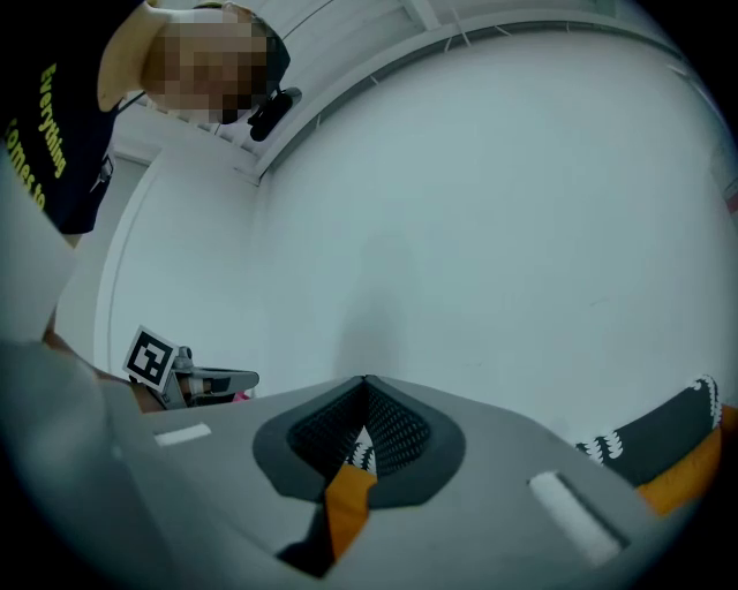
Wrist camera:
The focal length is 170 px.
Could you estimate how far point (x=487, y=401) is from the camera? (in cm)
36.1 centimetres.

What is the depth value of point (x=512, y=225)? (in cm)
37.8 centimetres.

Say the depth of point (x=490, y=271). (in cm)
40.5 centimetres.

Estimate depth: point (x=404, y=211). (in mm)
572 millimetres.

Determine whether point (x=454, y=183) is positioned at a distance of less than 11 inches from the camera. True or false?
False.

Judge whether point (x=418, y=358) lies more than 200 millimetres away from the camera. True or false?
True.

